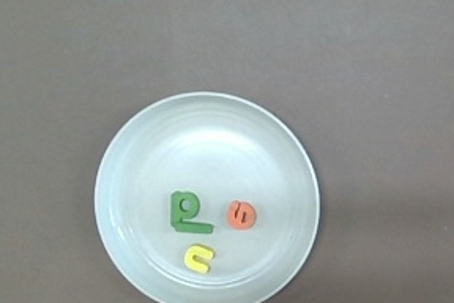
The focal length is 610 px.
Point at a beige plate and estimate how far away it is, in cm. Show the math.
Position in the image: (208, 201)
Edges: (95, 203), (320, 203)
Apparent span = 320 - 95 = 225 px
Real span ≈ 20.0 cm
Depth = focal length · real span / apparent span = 610 · 20.0 / 225 = 54.2 cm
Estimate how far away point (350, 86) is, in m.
0.545
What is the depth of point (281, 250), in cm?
55.6
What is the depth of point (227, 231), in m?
0.561
